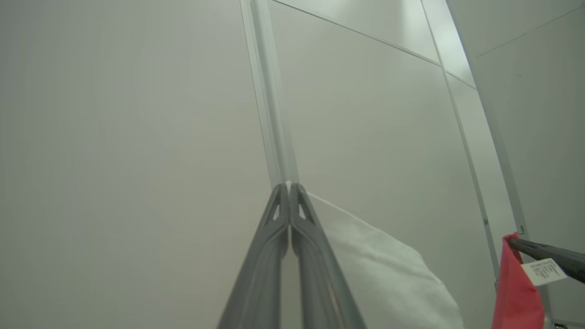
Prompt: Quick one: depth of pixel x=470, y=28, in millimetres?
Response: 935 mm

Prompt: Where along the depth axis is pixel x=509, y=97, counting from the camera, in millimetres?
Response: 855 mm

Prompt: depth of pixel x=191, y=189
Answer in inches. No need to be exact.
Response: 13 in

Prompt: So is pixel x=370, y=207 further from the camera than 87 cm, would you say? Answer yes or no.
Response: no

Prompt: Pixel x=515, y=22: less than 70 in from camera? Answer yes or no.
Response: yes

